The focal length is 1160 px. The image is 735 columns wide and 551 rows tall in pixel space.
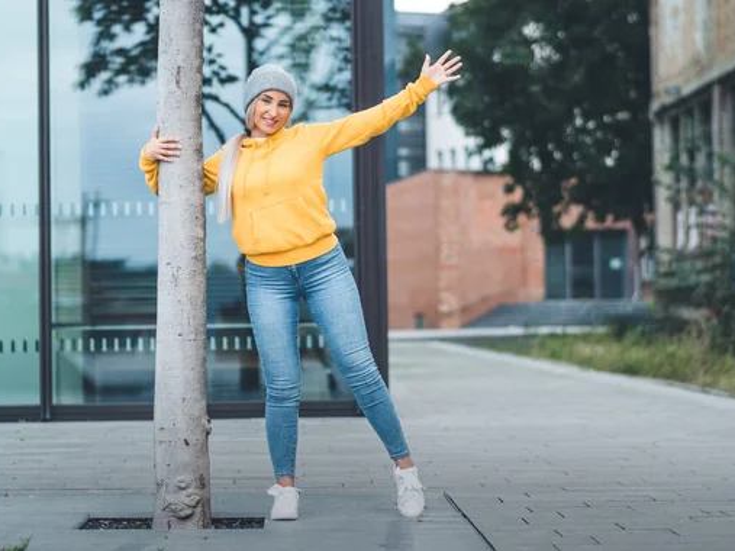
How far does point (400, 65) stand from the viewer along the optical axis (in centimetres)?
2740

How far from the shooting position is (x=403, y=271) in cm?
4193

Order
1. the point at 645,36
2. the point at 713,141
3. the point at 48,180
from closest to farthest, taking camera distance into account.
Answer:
the point at 48,180 → the point at 713,141 → the point at 645,36

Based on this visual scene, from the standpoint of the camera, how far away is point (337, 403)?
345 inches

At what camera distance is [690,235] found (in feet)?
56.4

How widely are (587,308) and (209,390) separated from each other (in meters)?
30.6

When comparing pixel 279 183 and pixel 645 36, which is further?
pixel 645 36

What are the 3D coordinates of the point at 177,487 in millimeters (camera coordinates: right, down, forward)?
(-741, 829, 4545)

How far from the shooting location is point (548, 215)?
2305 centimetres

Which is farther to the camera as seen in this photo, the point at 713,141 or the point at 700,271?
the point at 713,141

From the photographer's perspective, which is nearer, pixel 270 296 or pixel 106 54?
pixel 270 296

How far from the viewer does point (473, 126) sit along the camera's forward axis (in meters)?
22.0

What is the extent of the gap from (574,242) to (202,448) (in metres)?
39.2

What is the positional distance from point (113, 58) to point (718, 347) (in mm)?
7364

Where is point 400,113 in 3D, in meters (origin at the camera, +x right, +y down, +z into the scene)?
(0.13, -0.64, 4.59)

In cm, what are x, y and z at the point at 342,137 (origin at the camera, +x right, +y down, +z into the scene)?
(-10, -56, 472)

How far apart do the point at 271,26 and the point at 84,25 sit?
1.40 m

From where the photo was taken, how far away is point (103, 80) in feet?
28.7

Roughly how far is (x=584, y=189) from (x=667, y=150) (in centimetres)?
515

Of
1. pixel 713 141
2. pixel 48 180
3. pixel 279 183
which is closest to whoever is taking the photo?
pixel 279 183

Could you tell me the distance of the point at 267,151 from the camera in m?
4.73

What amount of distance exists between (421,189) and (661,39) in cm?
2295

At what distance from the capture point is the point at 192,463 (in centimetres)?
456
